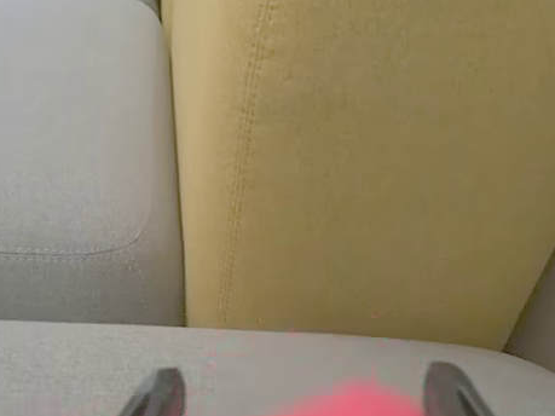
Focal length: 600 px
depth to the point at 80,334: 0.364 metres
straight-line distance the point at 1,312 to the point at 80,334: 0.159 metres
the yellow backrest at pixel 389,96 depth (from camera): 0.417 metres
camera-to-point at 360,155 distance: 0.433 metres
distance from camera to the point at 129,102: 0.818 metres
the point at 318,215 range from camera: 0.451 metres
